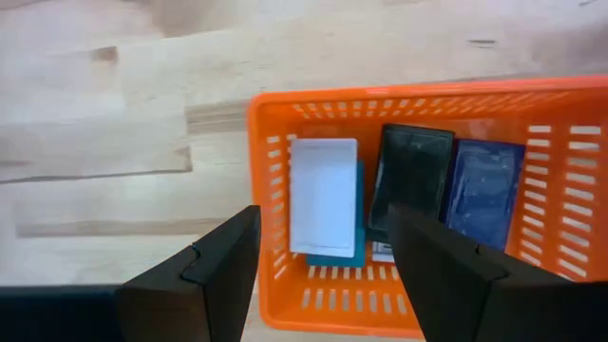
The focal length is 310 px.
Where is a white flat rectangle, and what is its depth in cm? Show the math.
Location: (323, 194)
Edges: (321, 253), (324, 138)
Size in the image = sqrt((324 - 321)**2 + (253 - 138)**2) = 115 px
Actual size ~ 6.1 cm
Depth = focal length * actual size / size in the image = 310 * 6.1 / 115 = 16.4 cm
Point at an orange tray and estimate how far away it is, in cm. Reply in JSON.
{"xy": [268, 180], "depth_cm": 15.1}
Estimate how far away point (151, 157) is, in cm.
21.4
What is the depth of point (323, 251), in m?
0.17
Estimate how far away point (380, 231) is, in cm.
16.4
